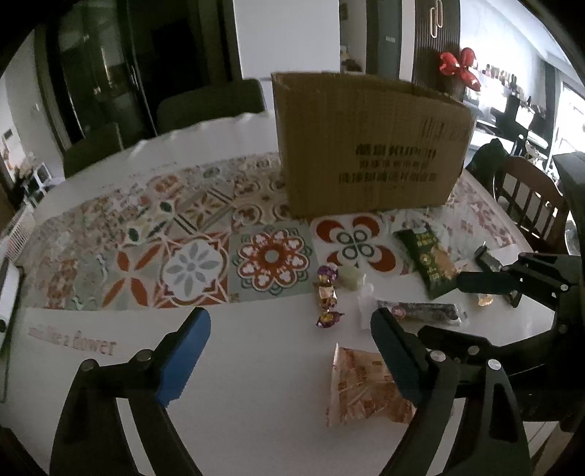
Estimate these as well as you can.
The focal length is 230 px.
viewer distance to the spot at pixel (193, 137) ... 0.494 metres
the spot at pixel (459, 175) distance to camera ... 0.227 metres
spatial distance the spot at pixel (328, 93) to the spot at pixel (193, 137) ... 0.473 metres
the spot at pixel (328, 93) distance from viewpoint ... 0.151 metres
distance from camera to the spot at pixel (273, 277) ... 0.218 metres
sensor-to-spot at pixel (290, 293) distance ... 0.206 metres
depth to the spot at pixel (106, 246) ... 0.262 metres
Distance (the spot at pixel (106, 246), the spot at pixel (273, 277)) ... 0.271 metres
